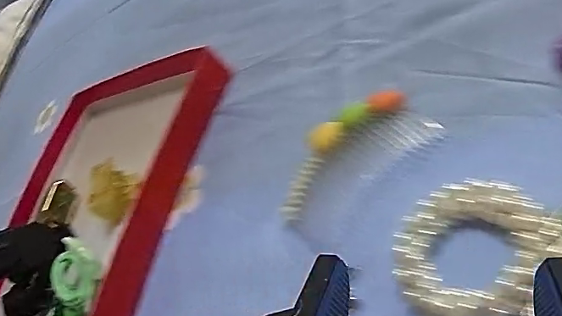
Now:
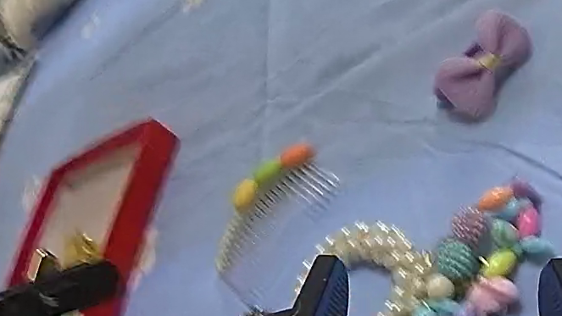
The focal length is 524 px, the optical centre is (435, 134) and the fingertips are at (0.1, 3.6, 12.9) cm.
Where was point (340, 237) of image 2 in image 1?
[447, 193]
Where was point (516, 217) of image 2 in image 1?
out of view
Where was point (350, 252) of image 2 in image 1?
[460, 210]
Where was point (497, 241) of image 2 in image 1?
out of view
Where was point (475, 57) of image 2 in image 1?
out of view
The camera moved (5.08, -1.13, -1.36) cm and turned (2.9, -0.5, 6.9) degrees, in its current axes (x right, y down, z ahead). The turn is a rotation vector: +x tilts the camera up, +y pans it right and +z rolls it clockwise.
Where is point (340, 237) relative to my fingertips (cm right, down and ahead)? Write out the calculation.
In image 1: (447, 193)
Lens distortion: small
Without the rotation = (447, 193) rotated by (-2.9, 0.5, -6.9) degrees = (460, 218)
Parallax in x = 460 - 340 = 120 px
Pixels from centre = 460 - 435 = 25 px
Depth = (focal length * move right - pixels from centre * move ahead) / parallax = (524 * 5.08 - 25 * (-1.36)) / 120 = (2661.92 - (-34)) / 120 = 2695.92 / 120 = 22.5 cm
Right of the camera ~ -4.2 cm
Down from the camera ~ 4.5 cm
From the fingertips = (right, down, depth) - fingertips = (-4.2, 4.5, 22.5) - (0.1, 3.6, 12.9) = (-4.3, 0.9, 9.6) cm
Between the fingers? no
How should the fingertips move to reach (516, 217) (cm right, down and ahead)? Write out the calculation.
In image 1: out of view, so can't triangulate
Estimated depth ~ 18.3 cm
Right of the camera = (x - centre x) * depth / focal length = (516 - 435) * 18.3 / 524 = 2.8 cm
Down from the camera = (y - centre y) * depth / focal length = (217 - 134) * 18.3 / 524 = 2.9 cm
From the fingertips = (right, down, depth) - fingertips = (2.8, 2.9, 18.3) - (0.1, 3.6, 12.9) = (2.7, -0.7, 5.4) cm
Between the fingers? no
